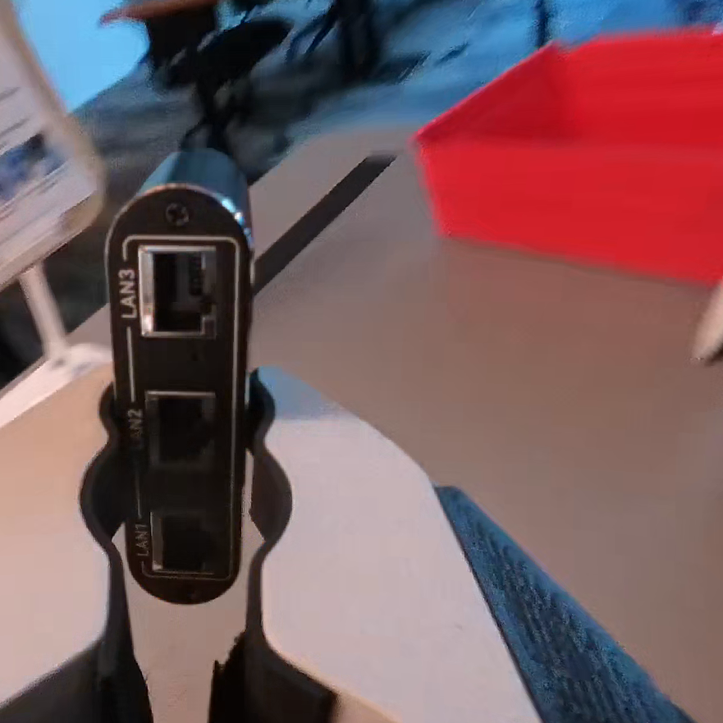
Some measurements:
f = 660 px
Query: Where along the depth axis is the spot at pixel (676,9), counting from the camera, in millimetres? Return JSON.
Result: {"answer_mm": 3218}
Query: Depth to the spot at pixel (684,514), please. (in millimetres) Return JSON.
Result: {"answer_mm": 409}
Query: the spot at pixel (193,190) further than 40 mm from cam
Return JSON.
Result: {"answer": true}
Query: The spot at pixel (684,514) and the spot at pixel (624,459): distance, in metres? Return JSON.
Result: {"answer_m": 0.049}
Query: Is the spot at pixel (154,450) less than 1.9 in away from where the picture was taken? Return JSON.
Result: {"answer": false}
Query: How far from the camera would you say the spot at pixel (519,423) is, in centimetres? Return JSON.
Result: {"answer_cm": 48.5}
